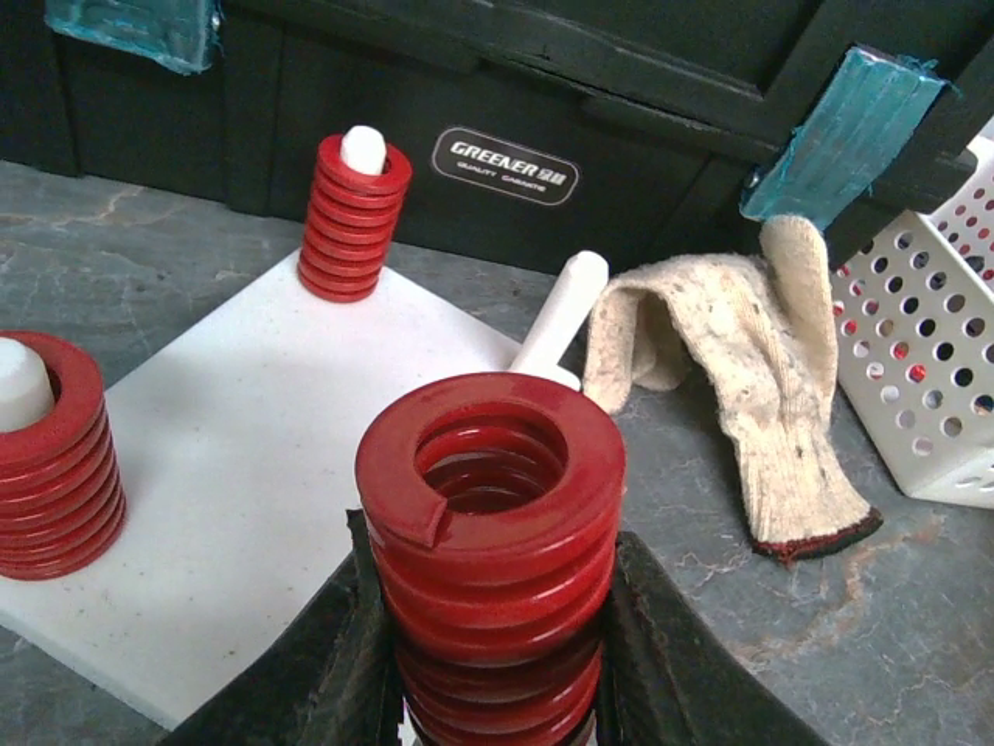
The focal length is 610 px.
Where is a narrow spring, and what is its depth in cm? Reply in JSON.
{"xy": [353, 218], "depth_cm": 19.6}
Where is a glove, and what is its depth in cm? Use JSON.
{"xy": [746, 390], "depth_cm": 22.8}
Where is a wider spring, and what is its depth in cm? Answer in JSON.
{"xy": [47, 451], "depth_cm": 10.5}
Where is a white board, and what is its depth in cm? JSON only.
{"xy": [266, 468], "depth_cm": 17.3}
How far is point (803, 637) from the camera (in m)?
0.210
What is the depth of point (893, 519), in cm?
26.5
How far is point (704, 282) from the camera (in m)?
0.242
